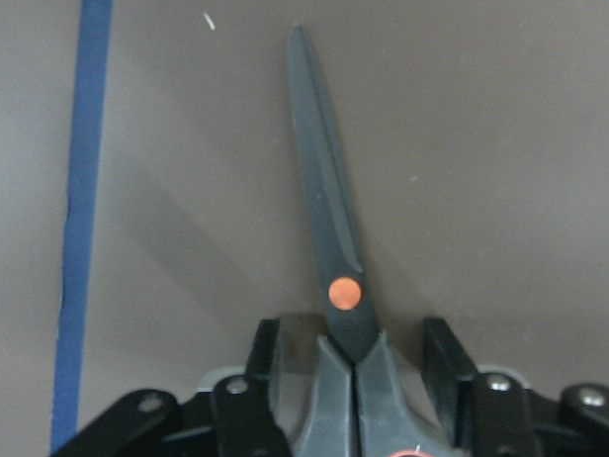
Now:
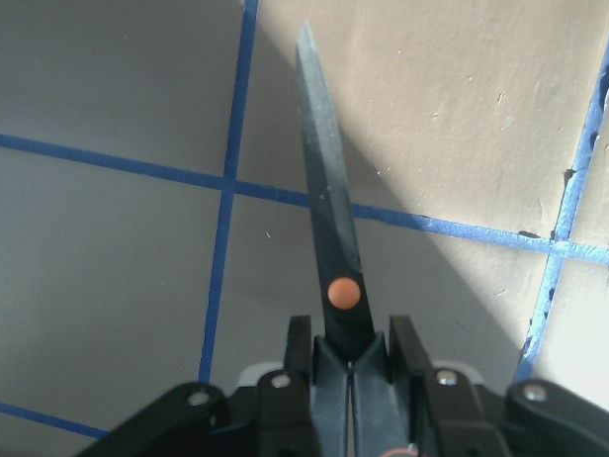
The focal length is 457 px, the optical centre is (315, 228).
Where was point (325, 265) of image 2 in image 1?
moved
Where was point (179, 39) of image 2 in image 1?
out of view
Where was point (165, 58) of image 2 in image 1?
out of view
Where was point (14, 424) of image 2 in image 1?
out of view
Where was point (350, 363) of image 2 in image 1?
moved
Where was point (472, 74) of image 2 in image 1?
out of view
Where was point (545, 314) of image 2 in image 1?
out of view
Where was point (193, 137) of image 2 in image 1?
out of view
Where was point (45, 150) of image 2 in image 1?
out of view
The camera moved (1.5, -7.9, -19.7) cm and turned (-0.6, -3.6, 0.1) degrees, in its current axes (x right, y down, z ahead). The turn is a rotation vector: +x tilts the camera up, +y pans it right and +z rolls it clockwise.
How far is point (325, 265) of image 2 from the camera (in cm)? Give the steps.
Same point in image 1: it moved, so can't triangulate
Depth by eye ≈ 14.7 cm
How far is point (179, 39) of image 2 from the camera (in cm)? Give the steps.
Same point in image 1: out of view, so can't triangulate
Depth by eye ≈ 33.2 cm
